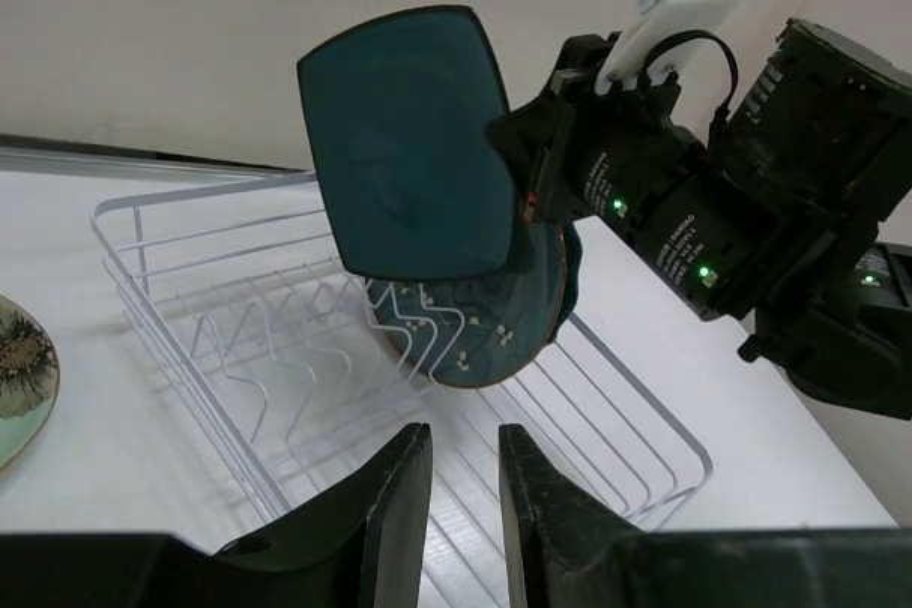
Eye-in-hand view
Input: If the image were rotated by four quarter turns, would the rack at column 245, row 307 sit on the right or left?
Output: left
Input: Pushing it away from the image centre, which direction does the green plate at column 27, row 356 go: left or right?
Output: left
